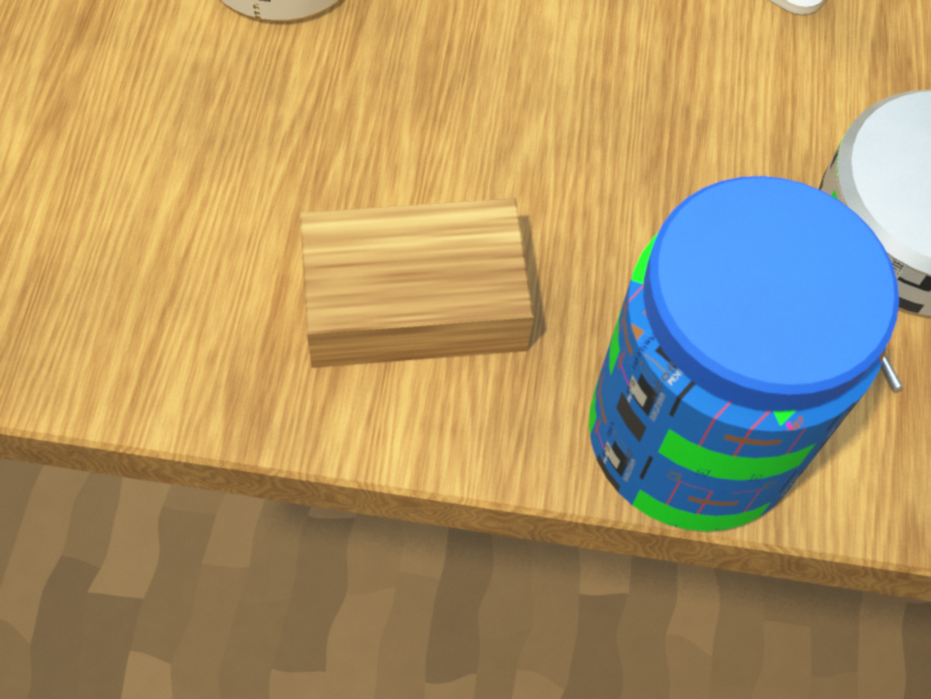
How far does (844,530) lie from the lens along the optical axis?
441mm

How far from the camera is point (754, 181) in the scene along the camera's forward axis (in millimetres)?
367

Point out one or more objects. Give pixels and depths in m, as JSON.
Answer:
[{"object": "jar", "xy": [740, 350], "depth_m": 0.342}]

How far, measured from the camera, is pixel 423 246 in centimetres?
45.2

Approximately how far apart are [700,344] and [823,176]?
0.605ft

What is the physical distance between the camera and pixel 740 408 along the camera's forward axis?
1.156 feet

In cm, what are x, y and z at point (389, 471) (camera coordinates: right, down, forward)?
(-2.6, 4.2, 44.3)

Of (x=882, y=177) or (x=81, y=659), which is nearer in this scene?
(x=882, y=177)

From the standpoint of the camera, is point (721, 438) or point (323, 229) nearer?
point (721, 438)

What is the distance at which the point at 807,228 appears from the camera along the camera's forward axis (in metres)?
0.36

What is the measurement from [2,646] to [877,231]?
112.0cm

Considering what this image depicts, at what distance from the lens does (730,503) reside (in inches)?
16.03

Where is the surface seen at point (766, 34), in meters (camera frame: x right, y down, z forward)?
(0.127, -0.133, 0.538)

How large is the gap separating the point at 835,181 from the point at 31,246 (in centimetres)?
30.1

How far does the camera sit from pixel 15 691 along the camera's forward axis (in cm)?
129.7

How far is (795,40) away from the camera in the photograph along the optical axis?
0.54 m

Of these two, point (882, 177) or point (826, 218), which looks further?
point (882, 177)

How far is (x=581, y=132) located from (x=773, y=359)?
0.641 ft
